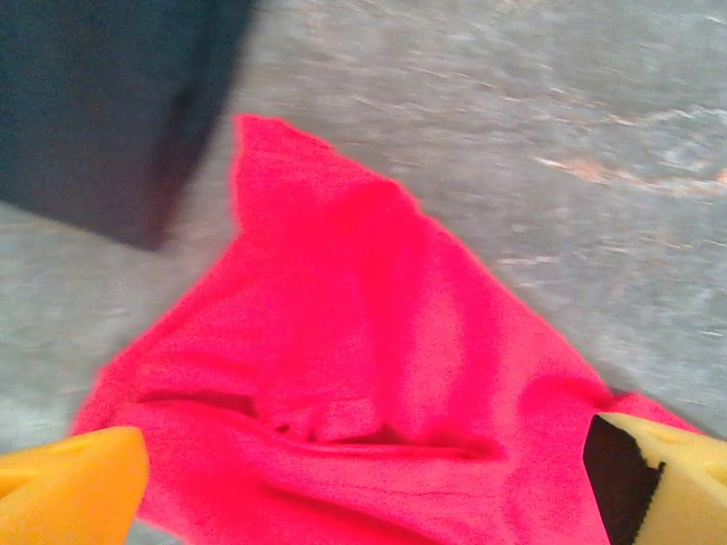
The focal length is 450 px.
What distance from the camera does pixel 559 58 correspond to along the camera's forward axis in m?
0.226

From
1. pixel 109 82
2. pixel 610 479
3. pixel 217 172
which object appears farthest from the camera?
pixel 217 172

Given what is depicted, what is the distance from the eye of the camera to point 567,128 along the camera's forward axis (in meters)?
0.223

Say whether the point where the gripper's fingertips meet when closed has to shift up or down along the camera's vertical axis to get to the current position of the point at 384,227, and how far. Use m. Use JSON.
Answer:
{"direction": "up", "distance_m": 0.055}

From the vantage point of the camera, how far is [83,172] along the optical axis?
7.24 inches

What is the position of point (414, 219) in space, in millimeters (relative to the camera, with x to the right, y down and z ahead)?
(25, -24, 196)

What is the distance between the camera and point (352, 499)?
175mm

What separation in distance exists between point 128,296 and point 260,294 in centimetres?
6.7

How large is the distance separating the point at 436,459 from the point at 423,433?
0.011 meters

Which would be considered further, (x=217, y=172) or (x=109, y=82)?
(x=217, y=172)

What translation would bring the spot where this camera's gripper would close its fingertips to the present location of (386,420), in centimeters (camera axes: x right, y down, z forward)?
(1.1, 2.5, 8.9)

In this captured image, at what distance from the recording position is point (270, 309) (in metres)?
0.193

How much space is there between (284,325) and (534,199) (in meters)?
0.135

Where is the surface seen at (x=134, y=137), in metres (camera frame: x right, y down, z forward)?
(-0.093, -0.057, 0.186)

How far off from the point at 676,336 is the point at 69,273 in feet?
0.961

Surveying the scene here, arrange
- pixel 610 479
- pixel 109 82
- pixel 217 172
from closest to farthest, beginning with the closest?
pixel 610 479
pixel 109 82
pixel 217 172

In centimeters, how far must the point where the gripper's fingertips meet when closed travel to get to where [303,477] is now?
9.5

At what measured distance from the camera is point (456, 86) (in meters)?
0.223

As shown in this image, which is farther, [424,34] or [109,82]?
[424,34]

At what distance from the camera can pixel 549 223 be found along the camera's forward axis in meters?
0.218

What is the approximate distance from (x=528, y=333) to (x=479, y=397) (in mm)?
36

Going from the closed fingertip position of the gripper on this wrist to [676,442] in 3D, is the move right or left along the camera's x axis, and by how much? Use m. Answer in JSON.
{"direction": "right", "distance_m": 0.053}

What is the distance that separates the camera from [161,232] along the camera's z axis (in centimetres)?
20.1

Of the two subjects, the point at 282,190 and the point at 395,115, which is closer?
the point at 282,190

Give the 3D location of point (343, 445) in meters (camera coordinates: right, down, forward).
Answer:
(-0.006, 0.068, 0.177)

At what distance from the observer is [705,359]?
215 millimetres

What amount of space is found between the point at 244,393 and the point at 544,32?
0.752ft
